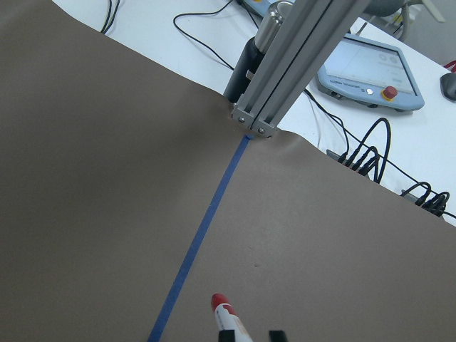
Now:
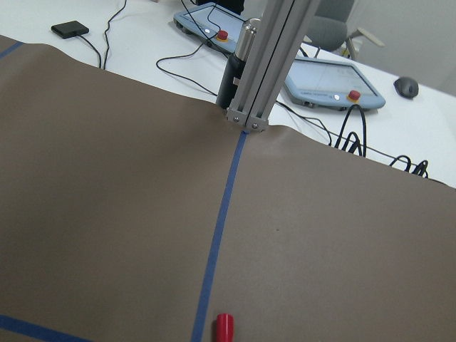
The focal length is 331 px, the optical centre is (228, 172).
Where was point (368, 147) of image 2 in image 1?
[388, 161]
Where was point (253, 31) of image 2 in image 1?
[278, 21]
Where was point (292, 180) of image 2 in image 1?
[287, 206]
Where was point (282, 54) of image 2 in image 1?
[309, 56]
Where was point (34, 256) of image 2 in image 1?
out of view
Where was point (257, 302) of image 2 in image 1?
out of view
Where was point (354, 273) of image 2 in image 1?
out of view
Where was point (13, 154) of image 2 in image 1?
out of view
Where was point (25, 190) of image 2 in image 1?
out of view
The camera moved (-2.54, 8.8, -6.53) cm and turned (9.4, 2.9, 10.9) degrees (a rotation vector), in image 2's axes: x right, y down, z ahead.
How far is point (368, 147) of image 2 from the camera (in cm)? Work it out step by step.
In image 1: (388, 161)
Lens distortion: small
Without the rotation = (388, 161) rotated by (-9.4, -2.9, -10.9) degrees = (368, 187)
Parallax in y = 187 - 147 = 40 px
Pixels from centre = 187 - 172 = 15 px
Depth = (focal length * move down - pixels from centre * move ahead) / parallax = (331 * 8.8 - 15 * (-6.53)) / 40 = (2912.8 - (-97.95)) / 40 = 3010.75 / 40 = 75.3 cm
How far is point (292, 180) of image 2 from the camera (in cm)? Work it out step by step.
In image 1: (287, 206)
Lens distortion: small
Without the rotation = (287, 206) rotated by (-9.4, -2.9, -10.9) degrees = (282, 251)
Parallax in y = 251 - 180 = 71 px
Pixels from centre = 251 - 172 = 79 px
Depth = (focal length * move down - pixels from centre * move ahead) / parallax = (331 * 8.8 - 79 * (-6.53)) / 71 = (2912.8 - (-515.87)) / 71 = 3428.67 / 71 = 48.3 cm
